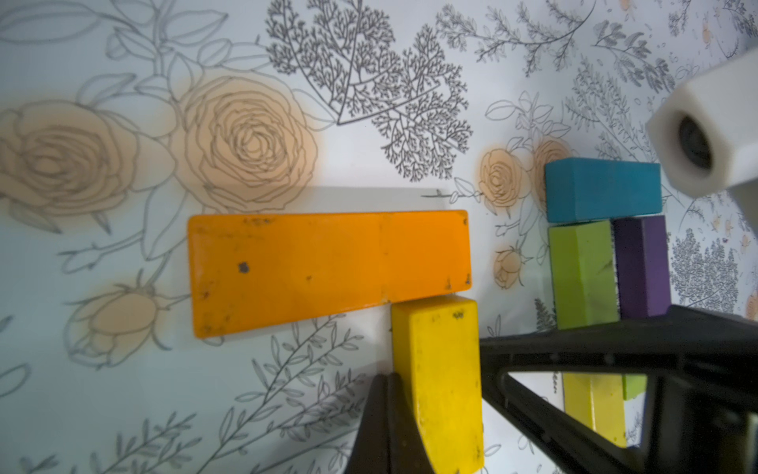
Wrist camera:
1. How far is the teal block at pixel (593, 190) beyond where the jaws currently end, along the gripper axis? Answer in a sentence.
Depth-wise, along the approach, the teal block at pixel (593, 190) lies in front of the fingers by 6.5 cm.
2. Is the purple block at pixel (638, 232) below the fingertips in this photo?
No.
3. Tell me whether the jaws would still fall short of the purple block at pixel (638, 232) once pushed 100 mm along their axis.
no
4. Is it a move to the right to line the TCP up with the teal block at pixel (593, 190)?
yes
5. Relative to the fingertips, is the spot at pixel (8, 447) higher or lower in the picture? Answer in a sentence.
The spot at pixel (8, 447) is lower in the picture.
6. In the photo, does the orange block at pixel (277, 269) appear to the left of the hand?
yes
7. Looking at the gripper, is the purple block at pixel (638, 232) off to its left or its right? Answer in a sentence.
Compared with the jaws, the purple block at pixel (638, 232) is off to the right.
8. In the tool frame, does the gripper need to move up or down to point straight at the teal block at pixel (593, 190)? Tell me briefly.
You'd move up.
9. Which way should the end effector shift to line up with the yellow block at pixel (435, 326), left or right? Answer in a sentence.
To line up with the yellow block at pixel (435, 326), the gripper must shift right.
